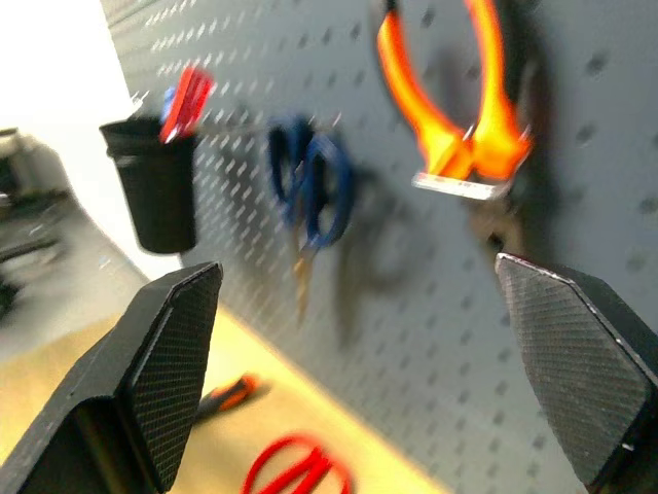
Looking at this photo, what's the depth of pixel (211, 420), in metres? 0.414 metres
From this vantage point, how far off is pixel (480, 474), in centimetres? 27.3 centimetres
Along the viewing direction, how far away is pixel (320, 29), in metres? 0.237 metres
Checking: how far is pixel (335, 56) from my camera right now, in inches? 9.2 inches
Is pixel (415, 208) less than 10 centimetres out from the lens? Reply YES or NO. NO
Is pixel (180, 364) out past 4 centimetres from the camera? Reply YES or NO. YES
